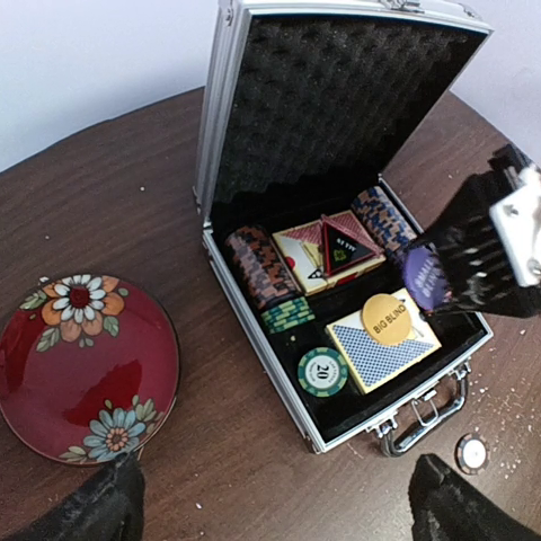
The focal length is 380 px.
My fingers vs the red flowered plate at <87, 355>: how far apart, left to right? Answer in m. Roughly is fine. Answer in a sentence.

Seen from the wrist camera, the red flowered plate at <87, 355> is offset from the fingertips by 0.15 m to the left.

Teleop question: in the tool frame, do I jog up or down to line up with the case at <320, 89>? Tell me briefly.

The gripper should go up.

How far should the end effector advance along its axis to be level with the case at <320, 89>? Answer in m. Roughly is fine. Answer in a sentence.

The along-axis distance from the fingertips to the case at <320, 89> works out to 0.21 m.

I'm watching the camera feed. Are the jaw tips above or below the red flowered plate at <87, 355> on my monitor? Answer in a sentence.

In the picture, the jaw tips are below the red flowered plate at <87, 355>.

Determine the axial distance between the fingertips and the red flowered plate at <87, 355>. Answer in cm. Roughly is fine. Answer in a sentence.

Ignoring sideways offset, the red flowered plate at <87, 355> is ahead of the fingertips along the gripper's axis by 16 cm.

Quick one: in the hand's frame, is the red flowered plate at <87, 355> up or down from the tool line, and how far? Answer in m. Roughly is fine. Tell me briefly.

It's 0.08 m down.

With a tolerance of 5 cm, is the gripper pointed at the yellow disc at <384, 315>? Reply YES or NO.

NO

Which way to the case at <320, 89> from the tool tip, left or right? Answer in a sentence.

With the gripper as reference, the case at <320, 89> sits to the right.

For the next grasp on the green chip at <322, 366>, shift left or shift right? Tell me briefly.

The green chip at <322, 366> lies to the gripper's right.

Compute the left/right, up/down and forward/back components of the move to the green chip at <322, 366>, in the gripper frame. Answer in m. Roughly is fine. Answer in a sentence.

Shift 0.04 m to the right, 0.10 m down and 0.18 m forward.

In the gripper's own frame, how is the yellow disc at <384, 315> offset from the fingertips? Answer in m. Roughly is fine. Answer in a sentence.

Go 0.09 m to the right, 0.07 m down and 0.21 m forward.

